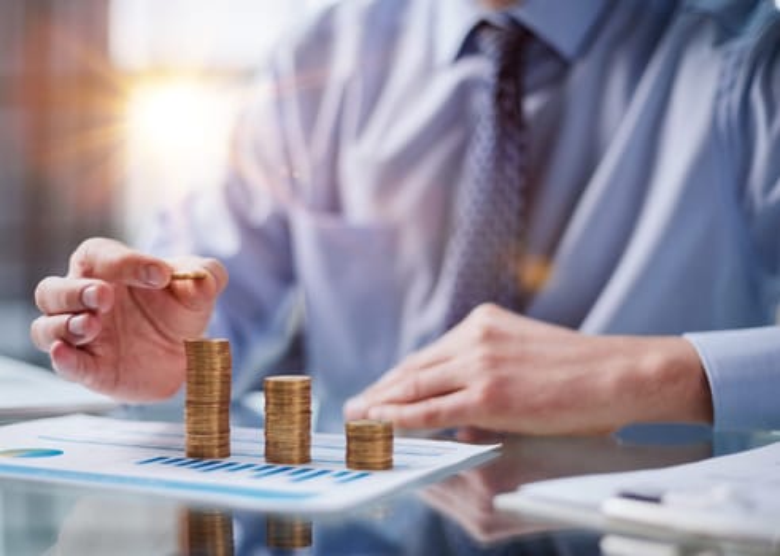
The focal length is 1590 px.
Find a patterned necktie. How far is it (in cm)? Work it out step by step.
Position in the image: (491, 186)
Opposite edges: (456, 323), (510, 27)
Size in the image = √((510 - 456)² + (323 - 27)²) = 301 px
Real size ≈ 25.0 cm
Depth = focal length · real size / size in the image = 1590 · 25.0 / 301 = 132.1 cm
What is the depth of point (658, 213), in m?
1.36
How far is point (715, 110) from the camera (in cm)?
136.3
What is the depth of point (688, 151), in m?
1.36
